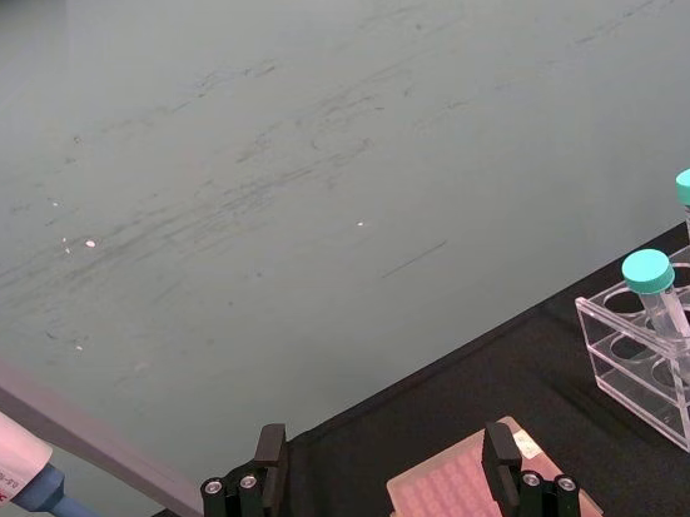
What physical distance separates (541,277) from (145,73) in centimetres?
63.7

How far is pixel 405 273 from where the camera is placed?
0.717 m

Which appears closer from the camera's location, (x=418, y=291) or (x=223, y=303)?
(x=223, y=303)

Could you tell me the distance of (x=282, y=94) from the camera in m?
0.620

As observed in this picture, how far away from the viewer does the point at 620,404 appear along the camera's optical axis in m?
0.380

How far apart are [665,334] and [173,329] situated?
0.546 m

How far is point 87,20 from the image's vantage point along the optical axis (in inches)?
21.77

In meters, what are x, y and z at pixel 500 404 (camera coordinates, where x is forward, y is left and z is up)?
(0.426, -0.135, -0.127)

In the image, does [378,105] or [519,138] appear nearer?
[378,105]

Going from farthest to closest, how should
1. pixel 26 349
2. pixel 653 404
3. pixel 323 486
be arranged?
pixel 26 349 > pixel 323 486 > pixel 653 404

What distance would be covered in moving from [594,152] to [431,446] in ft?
1.834

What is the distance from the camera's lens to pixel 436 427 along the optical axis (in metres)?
0.432

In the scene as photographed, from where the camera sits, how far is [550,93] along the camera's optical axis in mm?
706

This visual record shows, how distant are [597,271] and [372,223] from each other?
0.961 feet

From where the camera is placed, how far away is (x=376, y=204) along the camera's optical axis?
2.240 feet

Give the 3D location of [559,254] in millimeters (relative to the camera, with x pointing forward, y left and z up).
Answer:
(782, -343, 6)

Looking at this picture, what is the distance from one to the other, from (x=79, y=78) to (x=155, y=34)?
10.0 centimetres

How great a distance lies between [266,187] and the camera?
2.103ft

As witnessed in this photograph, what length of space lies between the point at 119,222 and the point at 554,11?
2.130ft

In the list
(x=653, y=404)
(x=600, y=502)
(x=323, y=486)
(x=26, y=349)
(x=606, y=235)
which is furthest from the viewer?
(x=606, y=235)

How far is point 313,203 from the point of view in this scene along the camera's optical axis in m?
0.661

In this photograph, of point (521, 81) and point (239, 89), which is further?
point (521, 81)

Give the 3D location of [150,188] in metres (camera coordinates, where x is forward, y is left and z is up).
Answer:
(0.607, 0.238, 0.086)
